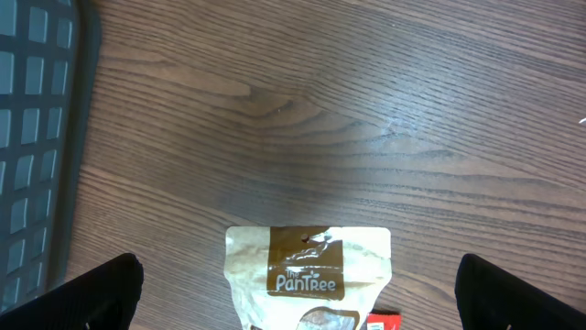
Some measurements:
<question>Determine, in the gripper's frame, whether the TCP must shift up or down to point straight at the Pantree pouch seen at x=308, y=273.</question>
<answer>down</answer>
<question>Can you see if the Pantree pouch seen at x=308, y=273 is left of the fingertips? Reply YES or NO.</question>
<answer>NO</answer>
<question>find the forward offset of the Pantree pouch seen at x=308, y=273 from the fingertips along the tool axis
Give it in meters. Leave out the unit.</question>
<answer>0.129</answer>
